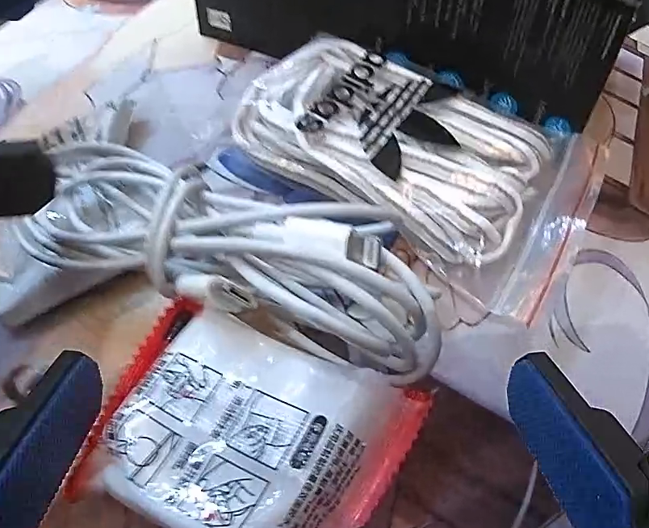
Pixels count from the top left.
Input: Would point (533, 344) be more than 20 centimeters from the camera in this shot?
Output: No
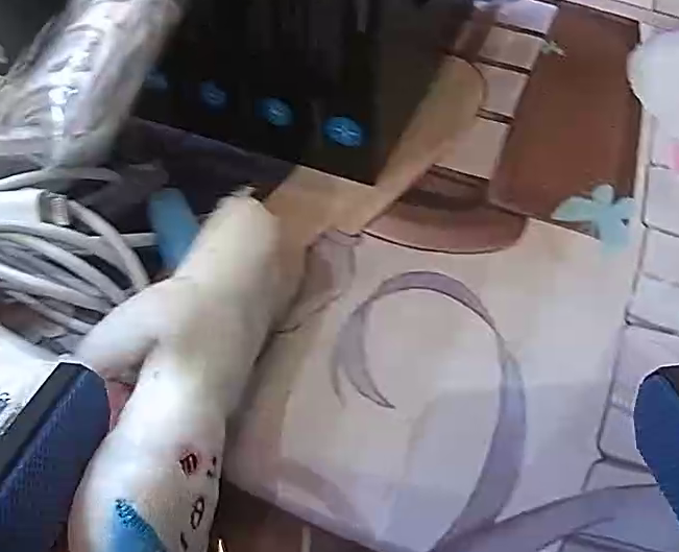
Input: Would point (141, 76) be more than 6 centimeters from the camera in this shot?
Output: Yes
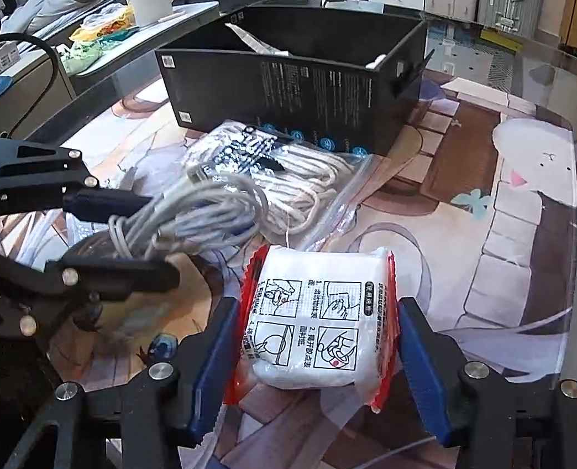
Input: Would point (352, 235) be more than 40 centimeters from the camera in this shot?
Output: No
